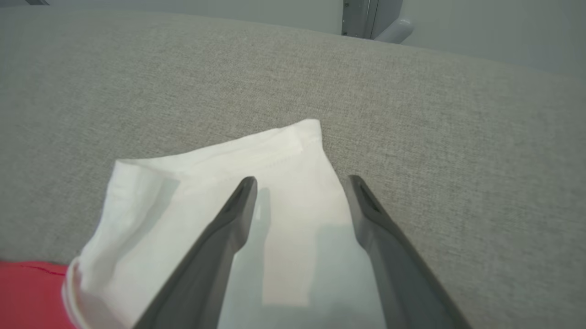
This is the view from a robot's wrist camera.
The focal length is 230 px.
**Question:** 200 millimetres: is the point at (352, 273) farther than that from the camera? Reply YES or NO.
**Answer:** NO

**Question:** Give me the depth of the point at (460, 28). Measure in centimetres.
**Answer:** Approximately 38.3 centimetres

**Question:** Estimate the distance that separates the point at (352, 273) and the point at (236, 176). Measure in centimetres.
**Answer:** Approximately 7.6 centimetres

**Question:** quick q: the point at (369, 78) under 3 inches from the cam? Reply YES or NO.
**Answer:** NO

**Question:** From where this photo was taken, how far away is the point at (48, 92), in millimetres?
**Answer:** Approximately 170 millimetres

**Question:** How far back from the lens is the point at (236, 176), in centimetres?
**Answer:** Approximately 12.5 centimetres

